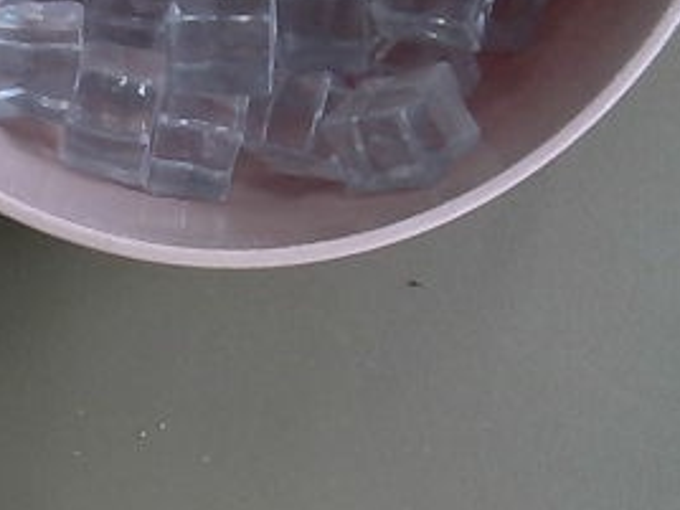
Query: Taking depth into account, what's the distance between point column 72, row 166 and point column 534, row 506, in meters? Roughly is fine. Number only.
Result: 0.16
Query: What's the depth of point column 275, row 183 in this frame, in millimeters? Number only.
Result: 275
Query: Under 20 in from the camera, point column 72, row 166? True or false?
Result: true
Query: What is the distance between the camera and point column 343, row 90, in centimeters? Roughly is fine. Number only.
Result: 27
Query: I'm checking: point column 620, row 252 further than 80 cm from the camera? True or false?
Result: false
